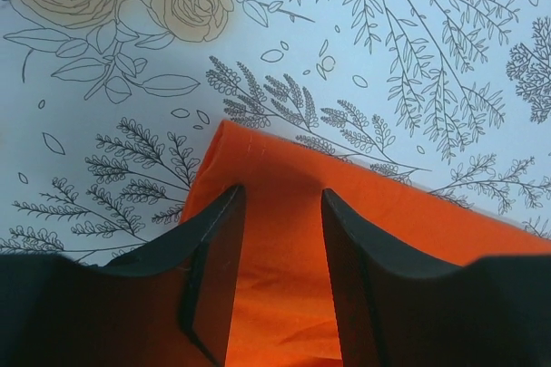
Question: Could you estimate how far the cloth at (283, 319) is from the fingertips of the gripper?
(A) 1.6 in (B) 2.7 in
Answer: (B) 2.7 in

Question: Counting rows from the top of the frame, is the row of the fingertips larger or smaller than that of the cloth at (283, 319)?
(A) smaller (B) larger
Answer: (A) smaller

